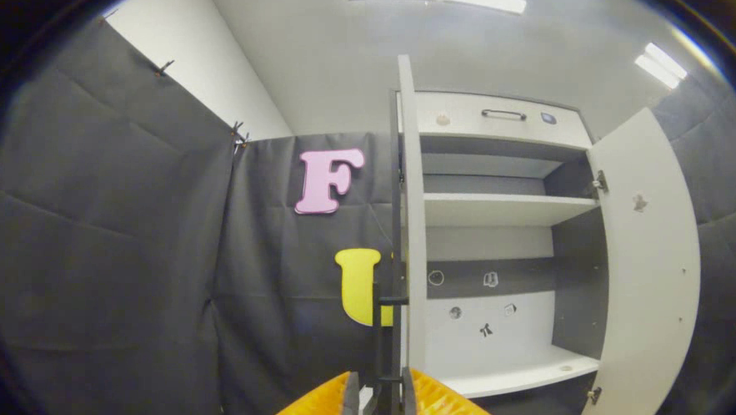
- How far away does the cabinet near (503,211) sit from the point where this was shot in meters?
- Approx. 0.553 meters
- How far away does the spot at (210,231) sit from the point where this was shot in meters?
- Approx. 0.913 meters
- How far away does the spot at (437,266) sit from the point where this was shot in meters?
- Approx. 0.689 meters
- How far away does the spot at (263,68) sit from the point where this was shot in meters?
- Approx. 1.863 meters
